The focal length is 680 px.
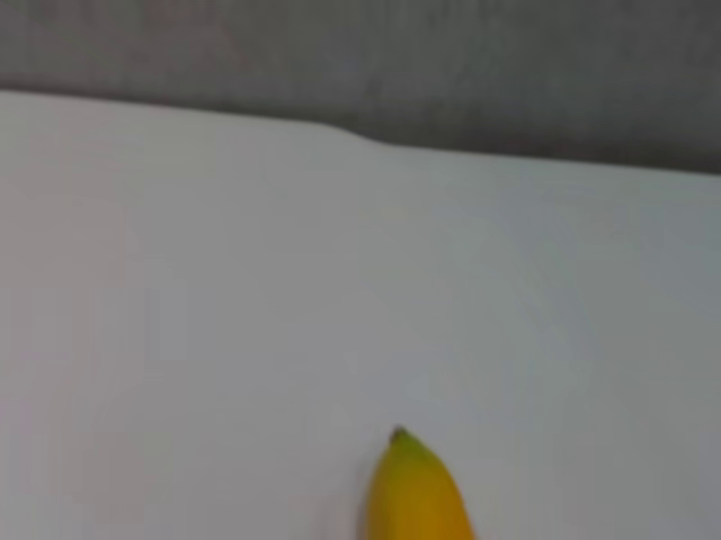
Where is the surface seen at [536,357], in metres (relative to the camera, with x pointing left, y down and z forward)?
(-0.087, 0.040, 0.324)

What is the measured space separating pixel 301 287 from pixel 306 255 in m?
0.022

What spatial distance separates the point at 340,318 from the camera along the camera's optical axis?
31.4cm

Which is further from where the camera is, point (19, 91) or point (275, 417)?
point (19, 91)

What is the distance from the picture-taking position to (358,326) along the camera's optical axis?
31.3 centimetres

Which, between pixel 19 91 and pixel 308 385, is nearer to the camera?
pixel 308 385

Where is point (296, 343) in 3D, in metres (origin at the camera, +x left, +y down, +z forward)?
(0.024, 0.031, 0.298)

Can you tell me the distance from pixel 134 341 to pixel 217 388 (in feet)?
0.132

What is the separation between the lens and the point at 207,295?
306 mm

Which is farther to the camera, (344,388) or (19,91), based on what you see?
(19,91)

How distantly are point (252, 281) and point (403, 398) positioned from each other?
0.089m

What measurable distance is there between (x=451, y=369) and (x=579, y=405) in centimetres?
6.0

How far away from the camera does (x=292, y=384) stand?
283 millimetres

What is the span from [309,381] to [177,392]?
53mm

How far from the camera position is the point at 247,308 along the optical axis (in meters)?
0.306

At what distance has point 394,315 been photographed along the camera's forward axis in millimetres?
323

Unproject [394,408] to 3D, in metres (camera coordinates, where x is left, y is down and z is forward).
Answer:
(-0.017, 0.057, 0.285)

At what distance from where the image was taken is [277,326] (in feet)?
0.992

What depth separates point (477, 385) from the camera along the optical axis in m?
0.304

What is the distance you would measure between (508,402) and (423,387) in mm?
39

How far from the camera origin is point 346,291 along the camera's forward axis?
32.7cm
